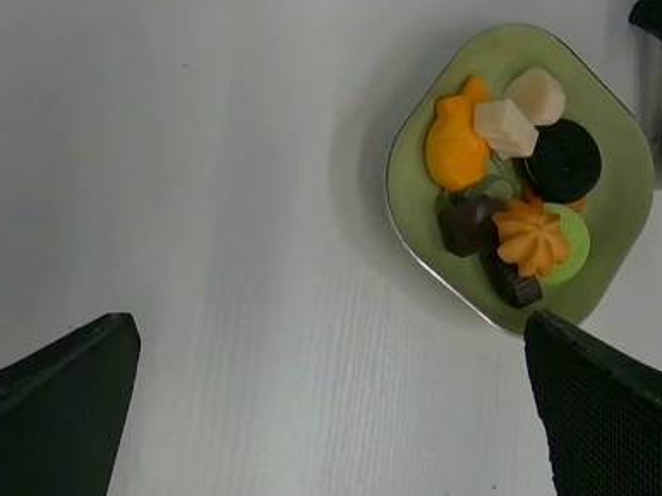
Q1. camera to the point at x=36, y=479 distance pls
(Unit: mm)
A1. 101mm

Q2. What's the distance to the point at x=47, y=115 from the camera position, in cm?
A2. 29.3cm

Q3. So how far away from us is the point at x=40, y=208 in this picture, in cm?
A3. 29.1cm

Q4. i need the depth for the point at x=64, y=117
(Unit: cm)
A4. 29.6cm

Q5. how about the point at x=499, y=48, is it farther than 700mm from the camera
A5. No

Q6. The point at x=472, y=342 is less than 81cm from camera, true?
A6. Yes

